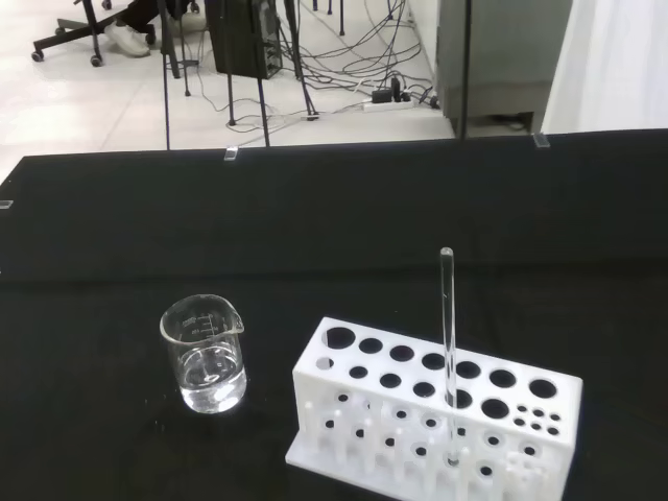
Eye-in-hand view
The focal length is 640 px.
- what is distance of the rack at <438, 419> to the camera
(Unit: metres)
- around 0.508 m
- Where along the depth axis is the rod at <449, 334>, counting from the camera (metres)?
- around 0.451 m
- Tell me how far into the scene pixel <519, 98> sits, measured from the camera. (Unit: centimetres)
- around 243.3 cm
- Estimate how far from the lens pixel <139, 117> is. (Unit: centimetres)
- around 286.5 cm
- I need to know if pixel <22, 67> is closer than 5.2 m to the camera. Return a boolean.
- true
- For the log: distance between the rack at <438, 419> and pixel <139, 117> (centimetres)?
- around 265.0 cm
